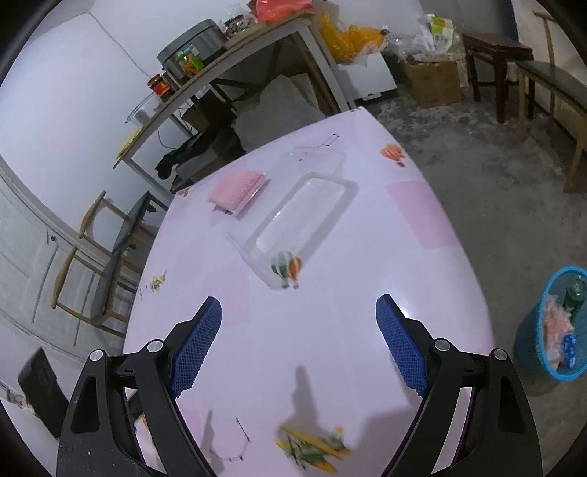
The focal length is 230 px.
Any idea how wide the pink packet seen at (236, 189) is?
Answer: 8.8 cm
Can you tell how far the pink packet seen at (236, 189) is from the camera?
Answer: 35.5 cm
I need to know which of the cardboard box seen at (433, 79) and the pink table seen at (349, 315) is farther from the camera.
Answer: the cardboard box
